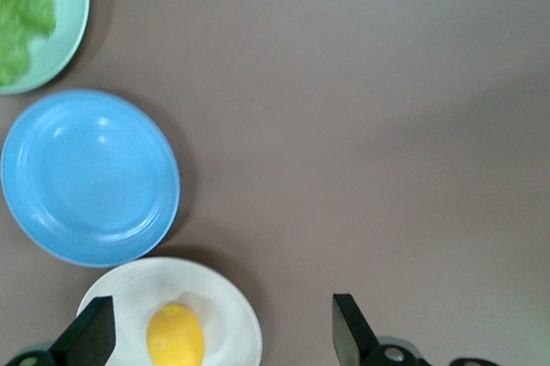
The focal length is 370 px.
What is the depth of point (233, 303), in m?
0.429
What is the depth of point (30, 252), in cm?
45.1
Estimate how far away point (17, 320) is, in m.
0.477
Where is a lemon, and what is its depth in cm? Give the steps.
Pixel: (174, 333)
Edge pixels: (146, 342), (204, 342)
Apparent size = 204 - 146 = 58 px
Real size ≈ 6.4 cm
Depth = focal length × real size / apparent size = 370 × 6.4 / 58 = 40.8 cm
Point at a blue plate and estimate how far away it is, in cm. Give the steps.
Pixel: (89, 167)
Edge pixels: (24, 112), (156, 244)
Apparent size = √((156 - 24)² + (244 - 112)²) = 187 px
Real size ≈ 19.3 cm
Depth = focal length × real size / apparent size = 370 × 19.3 / 187 = 38.2 cm
